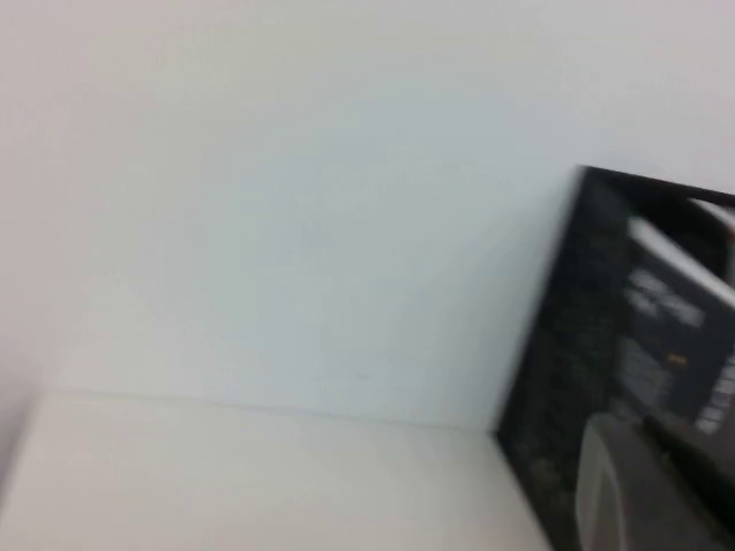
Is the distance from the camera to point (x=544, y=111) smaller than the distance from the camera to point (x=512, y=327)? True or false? true
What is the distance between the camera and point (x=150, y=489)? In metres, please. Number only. 0.516
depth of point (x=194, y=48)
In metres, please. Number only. 0.481
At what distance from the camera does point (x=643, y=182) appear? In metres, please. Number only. 0.562
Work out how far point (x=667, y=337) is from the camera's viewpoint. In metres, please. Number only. 0.477
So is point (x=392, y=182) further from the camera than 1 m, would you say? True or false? false
